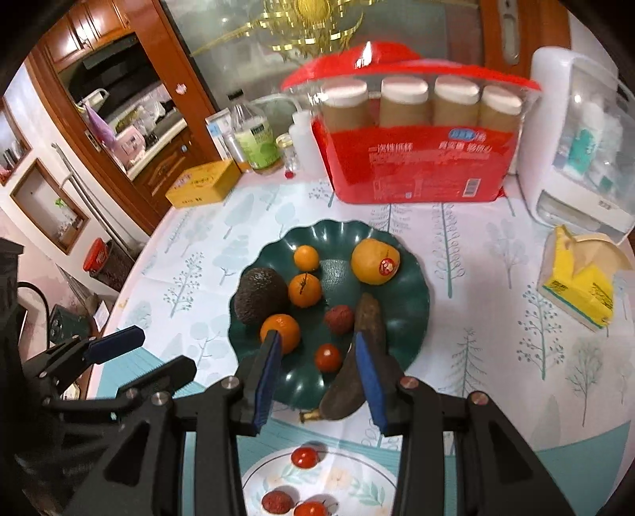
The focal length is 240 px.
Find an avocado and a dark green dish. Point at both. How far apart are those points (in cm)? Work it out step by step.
Avocado: pixel (261, 296), depth ≈ 26.9 cm
Dark green dish: pixel (404, 298), depth ≈ 26.4 cm
Gap across the image ≈ 16.3 cm
Depth gap = 26.9 − 26.4 = 0.5 cm
Total distance = √(gap across the image² + depth gap²) = √(16.3² + 0.5²) = 16.3 cm
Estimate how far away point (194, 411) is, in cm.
6.6
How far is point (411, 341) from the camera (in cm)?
22.7
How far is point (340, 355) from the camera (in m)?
0.244
